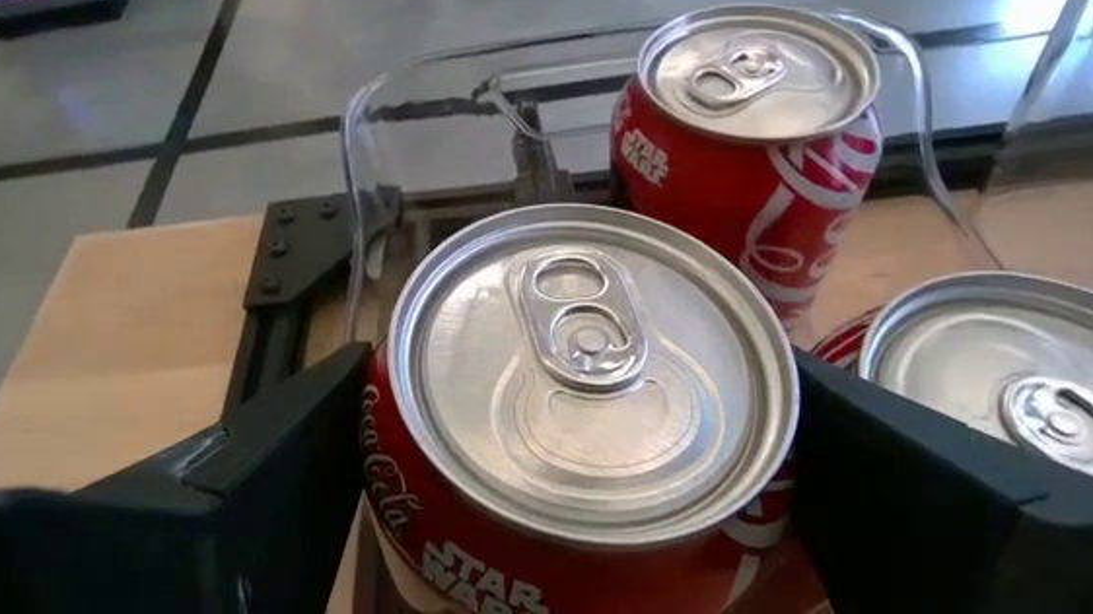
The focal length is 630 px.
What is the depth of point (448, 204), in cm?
28.3
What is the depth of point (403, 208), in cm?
28.2
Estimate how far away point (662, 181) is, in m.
0.146
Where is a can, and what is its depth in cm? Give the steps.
Location: (578, 410)
Endpoints: (362, 409), (796, 409)
Size in the image = 796 - 362 = 434 px
Physical size ≈ 5.7 cm
Depth = focal length * physical size / size in the image = 630 * 5.7 / 434 = 8.3 cm
